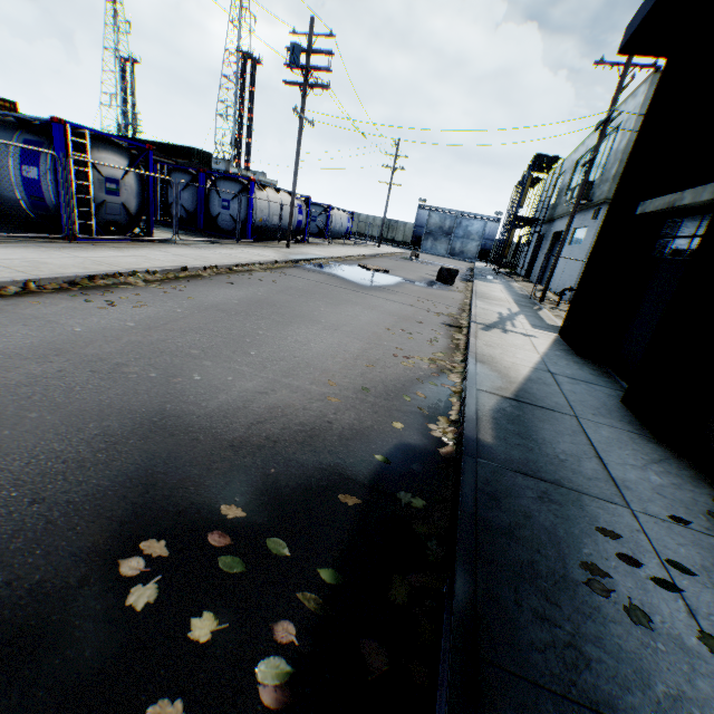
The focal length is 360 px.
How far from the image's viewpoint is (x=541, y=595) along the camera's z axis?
2.18 meters

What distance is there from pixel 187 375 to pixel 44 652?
303 cm

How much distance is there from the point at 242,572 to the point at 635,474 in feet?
12.8

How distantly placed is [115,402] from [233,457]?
149 centimetres

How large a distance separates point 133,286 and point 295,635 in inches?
309

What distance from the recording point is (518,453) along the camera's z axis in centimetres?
369

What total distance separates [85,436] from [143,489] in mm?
897

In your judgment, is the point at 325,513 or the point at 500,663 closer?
the point at 500,663

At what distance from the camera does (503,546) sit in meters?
2.49

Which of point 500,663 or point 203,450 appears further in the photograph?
point 203,450

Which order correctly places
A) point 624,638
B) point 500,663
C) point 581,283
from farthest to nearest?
point 581,283
point 624,638
point 500,663

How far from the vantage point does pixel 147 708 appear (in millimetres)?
1535

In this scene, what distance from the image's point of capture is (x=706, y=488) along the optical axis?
147 inches

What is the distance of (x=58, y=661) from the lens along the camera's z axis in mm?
1637

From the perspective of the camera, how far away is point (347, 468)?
3291mm

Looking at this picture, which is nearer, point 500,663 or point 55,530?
point 500,663

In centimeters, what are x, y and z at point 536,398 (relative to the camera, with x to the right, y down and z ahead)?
(261, 61, 521)

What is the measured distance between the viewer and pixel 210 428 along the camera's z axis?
3467 millimetres

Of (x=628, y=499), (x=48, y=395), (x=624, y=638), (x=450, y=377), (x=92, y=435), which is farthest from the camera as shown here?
(x=450, y=377)

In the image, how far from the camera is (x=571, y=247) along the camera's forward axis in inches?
809

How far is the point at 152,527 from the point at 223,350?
3.23m

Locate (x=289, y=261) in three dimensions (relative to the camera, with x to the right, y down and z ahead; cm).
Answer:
(-282, -398, 1491)

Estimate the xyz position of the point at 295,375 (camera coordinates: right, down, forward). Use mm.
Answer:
(-858, 255, 4945)
